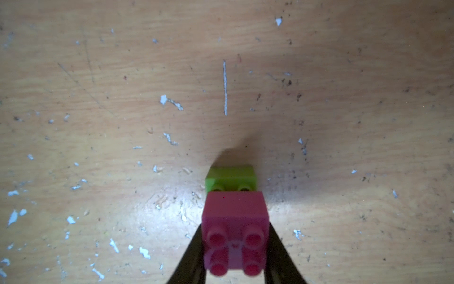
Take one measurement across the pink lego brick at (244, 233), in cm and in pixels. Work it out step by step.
Physical size ≈ 2.9 cm
Edges: (202, 233), (268, 233)
Size in the image = 268 - 202 = 66 px
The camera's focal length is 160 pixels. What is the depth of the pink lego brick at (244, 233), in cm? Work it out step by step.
Distance from the camera = focal length × physical size / size in the image = 160 × 2.9 / 66 = 7.0 cm
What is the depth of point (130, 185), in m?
0.118
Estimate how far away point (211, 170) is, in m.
0.109
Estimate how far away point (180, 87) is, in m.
0.106
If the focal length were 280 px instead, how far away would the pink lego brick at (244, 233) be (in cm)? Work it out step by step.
Distance from the camera = focal length × physical size / size in the image = 280 × 2.9 / 66 = 12.3 cm
